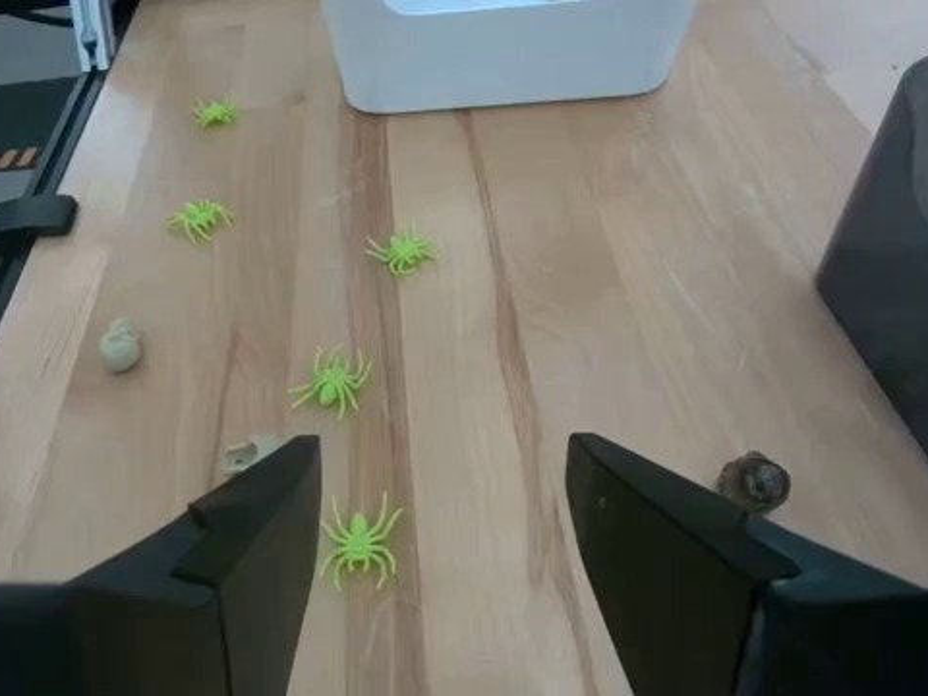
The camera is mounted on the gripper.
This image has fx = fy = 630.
Input: left or right of the jaws: the green spider at x=360, y=542
Tell me briefly.
Output: Confirmed: left.
Input: Is the dark round trinket at x=754, y=480 within a radius of 10 cm around the gripper fingertips?
Output: Nope.
Input: Robot, how far forward along the approach axis is the green spider at x=360, y=542 from your fingertips in cm? Tell me briefly.
Output: About 7.4 cm.
